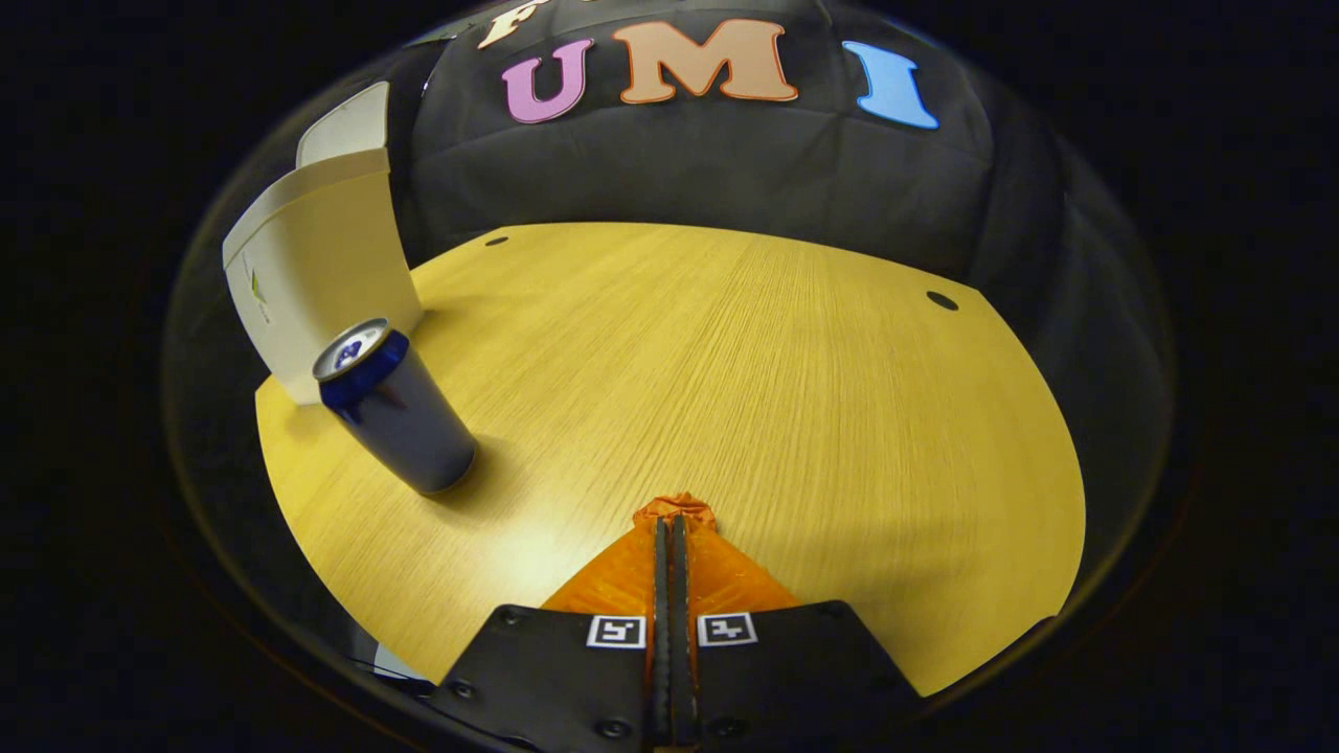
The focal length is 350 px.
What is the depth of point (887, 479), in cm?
17.6
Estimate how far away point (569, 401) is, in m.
0.236
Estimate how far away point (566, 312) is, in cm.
33.1
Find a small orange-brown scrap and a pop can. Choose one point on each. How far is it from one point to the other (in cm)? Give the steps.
Small orange-brown scrap: pixel (676, 505), depth ≈ 16.1 cm
Pop can: pixel (383, 395), depth ≈ 12.2 cm
Offset across the image ≈ 14.9 cm
Depth offset = 16.1 - 12.2 = 3.9 cm
Straight-line distance = √(offset across the image² + depth offset²) = √(14.9² + 3.9²) = 15.4 cm
